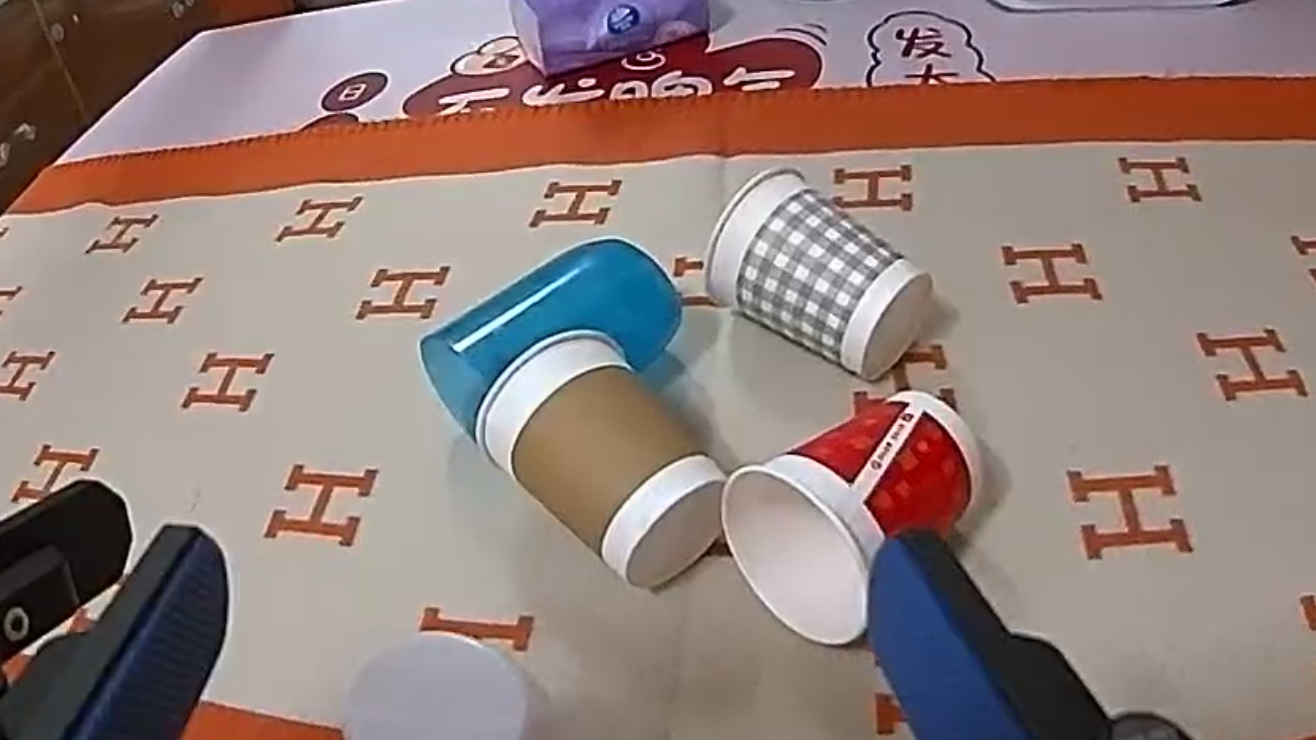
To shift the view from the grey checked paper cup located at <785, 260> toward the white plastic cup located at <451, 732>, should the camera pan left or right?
left
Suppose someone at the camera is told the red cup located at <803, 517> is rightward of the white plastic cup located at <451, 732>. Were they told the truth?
yes
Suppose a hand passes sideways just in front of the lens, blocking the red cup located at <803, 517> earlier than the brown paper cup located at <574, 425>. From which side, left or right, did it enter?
right
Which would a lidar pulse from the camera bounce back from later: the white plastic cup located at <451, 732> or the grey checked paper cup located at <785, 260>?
the grey checked paper cup
